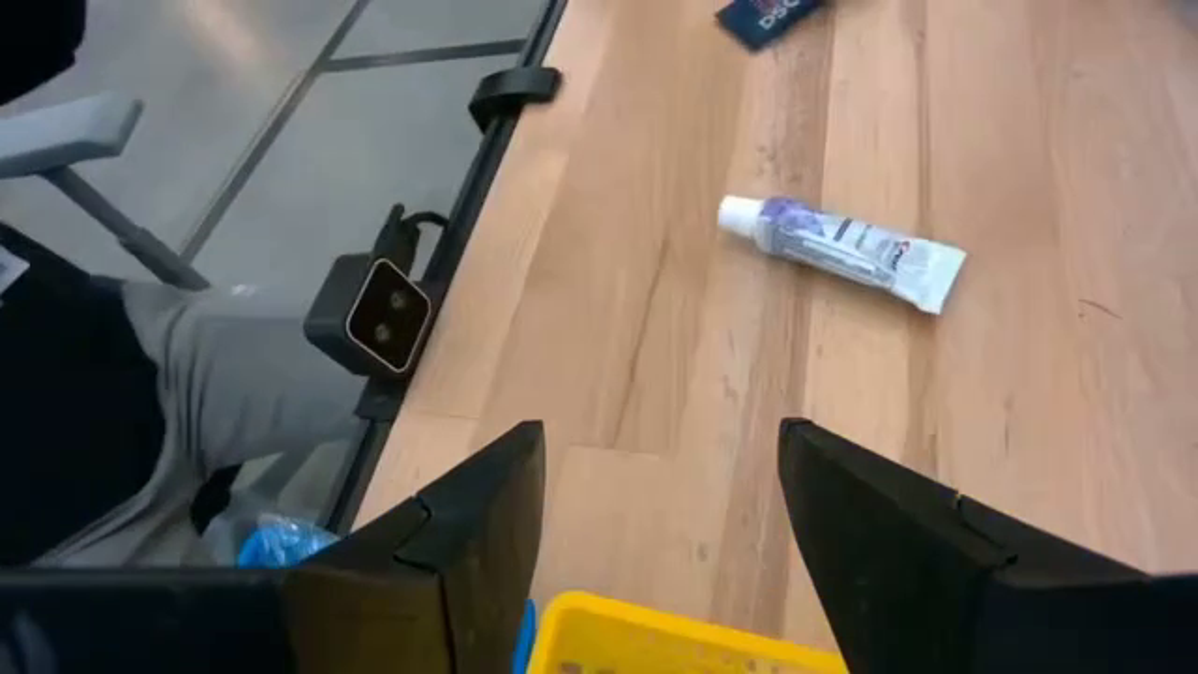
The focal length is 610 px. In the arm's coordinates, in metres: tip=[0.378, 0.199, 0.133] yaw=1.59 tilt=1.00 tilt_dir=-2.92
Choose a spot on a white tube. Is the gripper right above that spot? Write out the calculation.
White tube: at (845, 244)
Spot straight below the gripper: (743, 596)
Gap right in the picture ≈ 0.060 m
Gap up in the picture ≈ 0.128 m
Picture right, in the arm's axes = (cos(yaw), sin(yaw)) = (cos(1.59), sin(1.59)) = (-0.019, 1.000)
Picture up, in the arm's axes = (-sin(yaw), cos(yaw)) = (-1.000, -0.019)
Move = gap right × picture right + gap up × picture up = 0.060 × (-0.019, 1.000) + 0.128 × (-1.000, -0.019) = (-0.129, 0.058) m
New position = tip + move = (0.378, 0.199) + (-0.129, 0.058) = (0.249, 0.257) m
Distance to move = √((-0.129)² + 0.058²) = 0.141 m
Lined up (within 0.02 m)? 0.141 ≥ 0.02, so no
